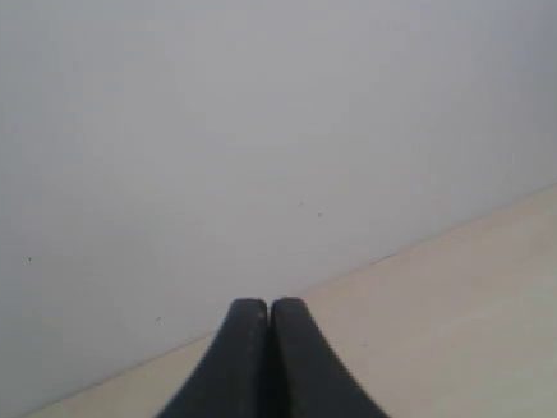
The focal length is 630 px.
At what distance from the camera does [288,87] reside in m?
0.609

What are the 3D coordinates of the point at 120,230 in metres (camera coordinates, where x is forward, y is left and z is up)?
(0.644, 0.161, -0.022)

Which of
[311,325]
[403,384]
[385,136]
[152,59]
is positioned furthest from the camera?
[385,136]

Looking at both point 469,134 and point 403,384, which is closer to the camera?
point 403,384

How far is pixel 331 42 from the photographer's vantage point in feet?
1.961

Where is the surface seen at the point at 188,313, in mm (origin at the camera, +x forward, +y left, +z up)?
(692, 98, -114)

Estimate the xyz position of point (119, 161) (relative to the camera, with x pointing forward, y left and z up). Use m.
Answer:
(0.615, 0.156, 0.047)

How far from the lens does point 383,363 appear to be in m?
0.545

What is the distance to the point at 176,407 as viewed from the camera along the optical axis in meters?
0.081

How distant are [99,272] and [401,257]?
32.3 centimetres

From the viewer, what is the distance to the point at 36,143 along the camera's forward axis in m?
0.595

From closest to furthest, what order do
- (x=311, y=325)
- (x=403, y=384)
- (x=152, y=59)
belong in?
(x=311, y=325) → (x=403, y=384) → (x=152, y=59)

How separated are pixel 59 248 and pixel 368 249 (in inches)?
12.82

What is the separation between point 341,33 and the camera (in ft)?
1.953

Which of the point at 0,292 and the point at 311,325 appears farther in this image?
the point at 0,292

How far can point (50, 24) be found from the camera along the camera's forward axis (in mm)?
549

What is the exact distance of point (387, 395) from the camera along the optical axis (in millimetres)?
507

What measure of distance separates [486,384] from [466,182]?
0.858ft

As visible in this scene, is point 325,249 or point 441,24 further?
point 325,249

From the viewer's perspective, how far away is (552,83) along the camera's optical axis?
0.650 meters

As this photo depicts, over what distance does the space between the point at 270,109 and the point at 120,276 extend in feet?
0.774

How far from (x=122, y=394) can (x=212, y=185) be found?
23.8cm

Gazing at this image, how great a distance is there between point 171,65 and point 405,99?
0.235 m
